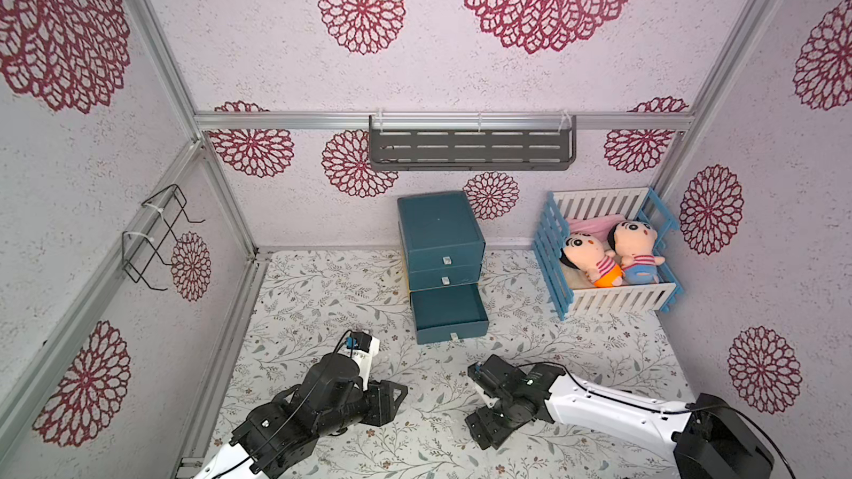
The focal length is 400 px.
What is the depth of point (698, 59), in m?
0.869
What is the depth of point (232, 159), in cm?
104.3
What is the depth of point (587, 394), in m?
0.554
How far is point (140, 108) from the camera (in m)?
0.795
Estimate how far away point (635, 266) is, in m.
1.038
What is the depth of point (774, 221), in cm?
76.3
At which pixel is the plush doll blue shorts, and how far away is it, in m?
(632, 241), 1.042 m
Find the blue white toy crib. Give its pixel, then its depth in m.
(602, 249), 1.058 m
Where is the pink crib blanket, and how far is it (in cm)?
(601, 226), 114.8 cm
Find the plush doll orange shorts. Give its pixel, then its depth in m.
(602, 266), 1.042 m
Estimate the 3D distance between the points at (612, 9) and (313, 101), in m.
0.662
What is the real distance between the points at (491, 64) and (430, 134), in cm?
20.7
